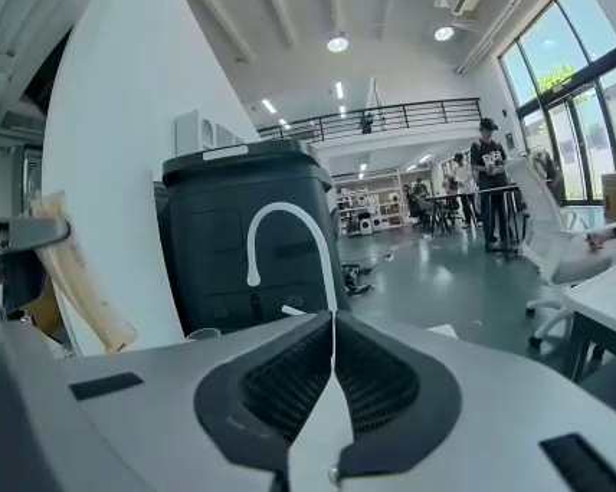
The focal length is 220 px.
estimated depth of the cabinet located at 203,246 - 2.1 feet
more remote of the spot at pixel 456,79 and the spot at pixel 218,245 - the spot at pixel 456,79
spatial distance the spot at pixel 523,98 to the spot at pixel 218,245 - 21.2 feet
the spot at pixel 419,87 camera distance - 13.8 feet
